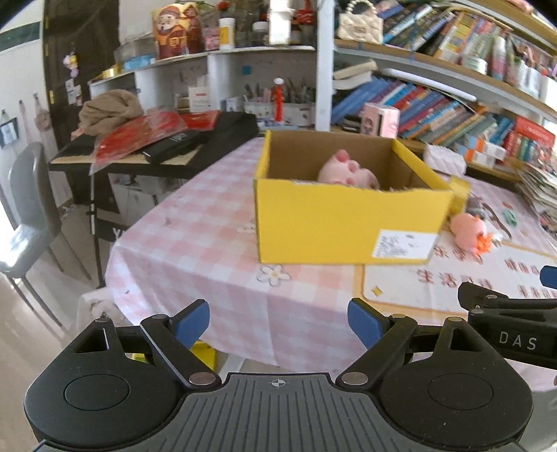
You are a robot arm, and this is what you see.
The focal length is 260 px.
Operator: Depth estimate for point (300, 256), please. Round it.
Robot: 32 centimeters
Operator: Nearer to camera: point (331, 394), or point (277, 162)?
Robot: point (331, 394)
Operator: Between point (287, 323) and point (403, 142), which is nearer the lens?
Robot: point (287, 323)
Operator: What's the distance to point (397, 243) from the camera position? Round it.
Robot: 31 centimeters
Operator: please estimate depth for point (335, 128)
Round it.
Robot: 76 centimeters
